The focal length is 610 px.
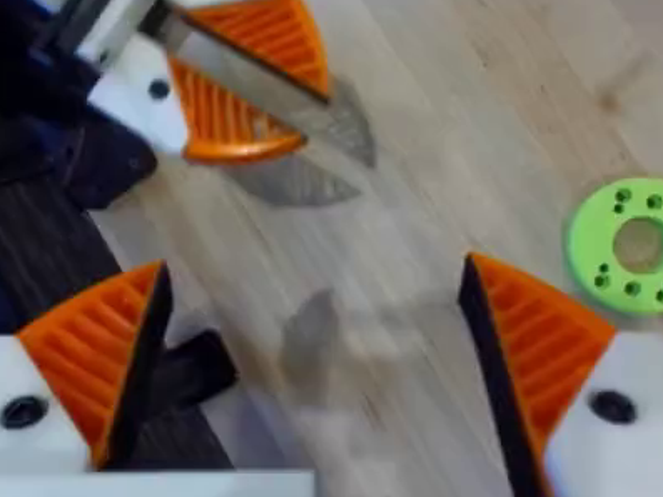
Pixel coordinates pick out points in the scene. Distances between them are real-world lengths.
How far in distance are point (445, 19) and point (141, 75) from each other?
24.9cm

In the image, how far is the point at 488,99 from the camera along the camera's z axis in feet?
1.431

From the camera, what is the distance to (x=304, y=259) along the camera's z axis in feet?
1.491

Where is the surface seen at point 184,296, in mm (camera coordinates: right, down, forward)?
(-114, 37, 467)

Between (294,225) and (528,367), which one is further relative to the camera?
(294,225)

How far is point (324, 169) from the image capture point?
453 millimetres

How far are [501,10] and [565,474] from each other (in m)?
0.405

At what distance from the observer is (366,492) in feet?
1.460

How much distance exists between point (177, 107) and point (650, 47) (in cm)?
32.8

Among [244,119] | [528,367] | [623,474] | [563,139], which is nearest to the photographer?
[623,474]

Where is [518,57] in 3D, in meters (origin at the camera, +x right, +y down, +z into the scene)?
(0.131, -0.135, 0.434)

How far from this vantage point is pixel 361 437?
0.446 m

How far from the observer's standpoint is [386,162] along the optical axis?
17.57 inches

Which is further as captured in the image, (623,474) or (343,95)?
(343,95)

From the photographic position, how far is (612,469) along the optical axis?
0.098 meters

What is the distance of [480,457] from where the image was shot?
43.4cm

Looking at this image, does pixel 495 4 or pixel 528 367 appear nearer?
pixel 528 367

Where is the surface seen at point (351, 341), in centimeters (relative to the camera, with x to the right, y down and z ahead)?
(1.4, 6.8, 44.8)

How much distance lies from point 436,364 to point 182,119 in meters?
0.258

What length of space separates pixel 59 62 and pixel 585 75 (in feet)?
1.109

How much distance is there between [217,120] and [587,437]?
0.730 feet

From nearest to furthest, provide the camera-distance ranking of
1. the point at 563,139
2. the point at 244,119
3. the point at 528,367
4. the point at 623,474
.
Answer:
the point at 623,474 → the point at 528,367 → the point at 244,119 → the point at 563,139

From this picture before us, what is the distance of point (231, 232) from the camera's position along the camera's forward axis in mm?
463
